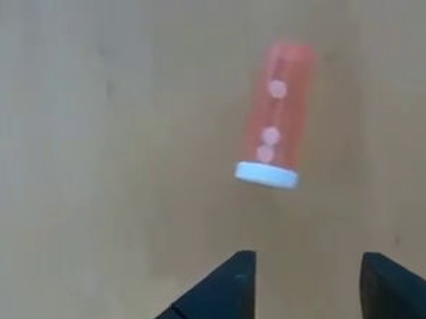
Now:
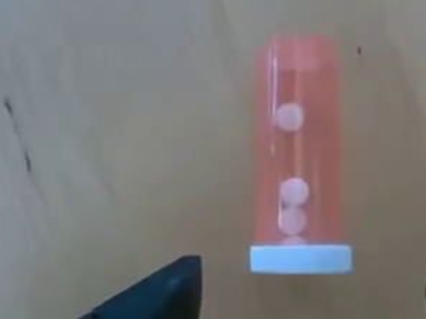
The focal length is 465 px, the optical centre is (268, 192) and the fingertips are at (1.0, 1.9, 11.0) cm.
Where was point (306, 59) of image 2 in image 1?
[296, 54]
